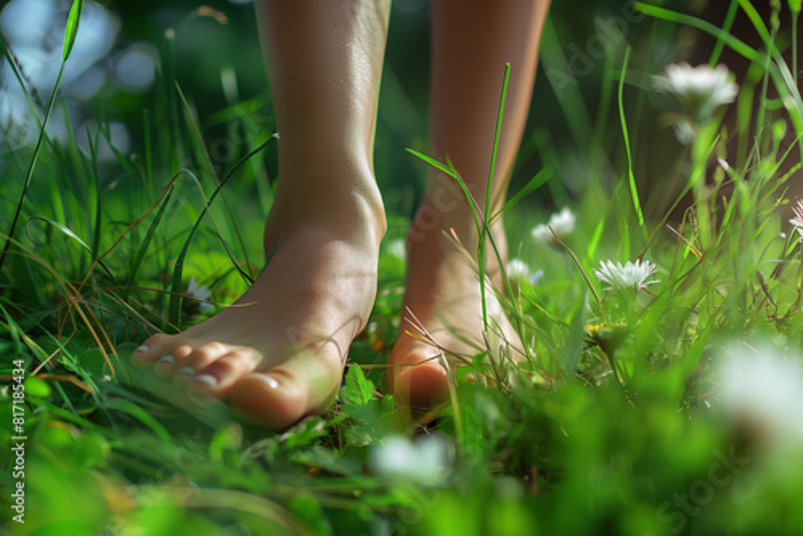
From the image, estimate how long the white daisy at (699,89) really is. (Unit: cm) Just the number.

5.0

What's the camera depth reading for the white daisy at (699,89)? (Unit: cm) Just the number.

60.5

